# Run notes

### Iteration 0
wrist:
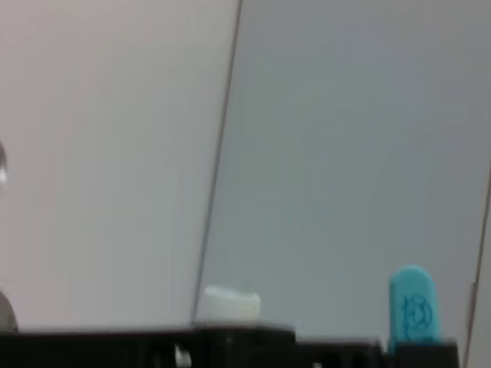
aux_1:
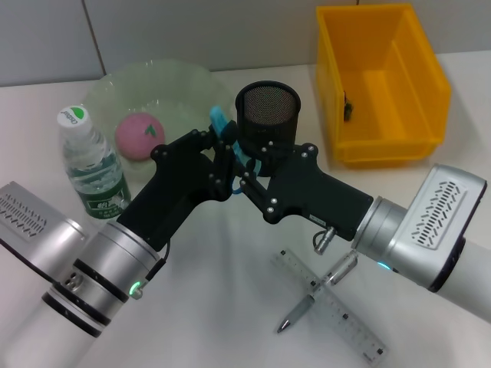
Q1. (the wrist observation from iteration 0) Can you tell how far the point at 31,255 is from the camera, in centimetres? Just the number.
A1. 72.3

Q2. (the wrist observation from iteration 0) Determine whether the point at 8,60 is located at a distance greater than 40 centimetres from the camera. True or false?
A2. true


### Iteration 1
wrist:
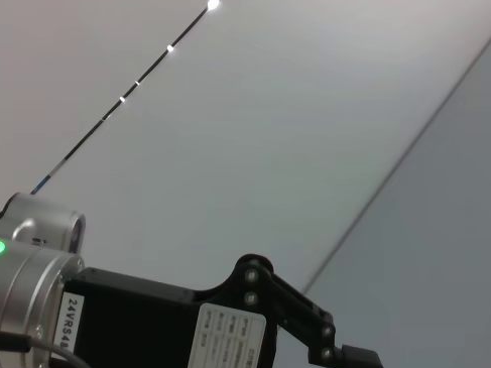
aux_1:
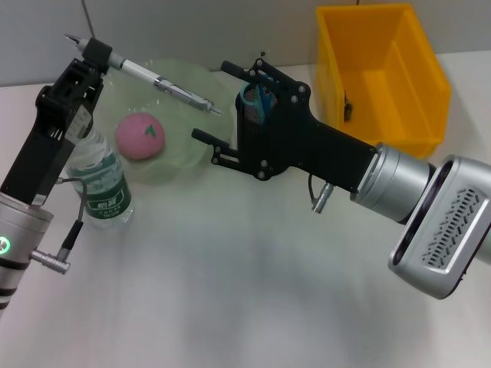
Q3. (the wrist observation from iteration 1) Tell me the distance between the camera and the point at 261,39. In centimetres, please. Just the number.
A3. 81.5

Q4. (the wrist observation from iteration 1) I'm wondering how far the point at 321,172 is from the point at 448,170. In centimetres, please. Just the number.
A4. 17.2

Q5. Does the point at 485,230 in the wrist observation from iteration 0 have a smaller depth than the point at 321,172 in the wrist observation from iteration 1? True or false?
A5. true

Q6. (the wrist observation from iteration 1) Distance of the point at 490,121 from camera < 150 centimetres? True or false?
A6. true

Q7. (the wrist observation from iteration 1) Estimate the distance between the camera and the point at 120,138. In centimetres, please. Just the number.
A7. 74.8

